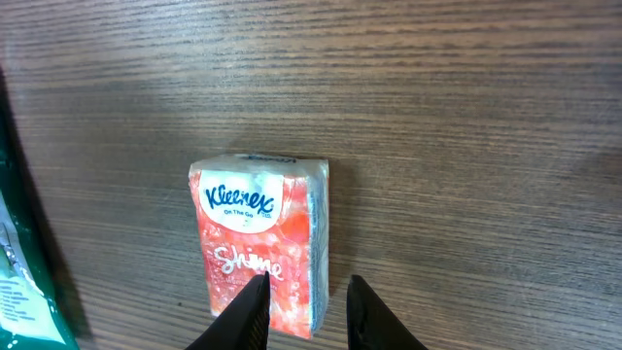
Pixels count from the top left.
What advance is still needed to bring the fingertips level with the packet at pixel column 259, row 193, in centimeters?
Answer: 2.9 centimeters ahead.
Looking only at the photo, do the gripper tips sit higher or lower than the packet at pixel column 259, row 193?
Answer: In the photo, the gripper tips appear lower than the packet at pixel column 259, row 193.
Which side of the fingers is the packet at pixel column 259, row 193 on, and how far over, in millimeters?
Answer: Maybe 17 millimeters left.
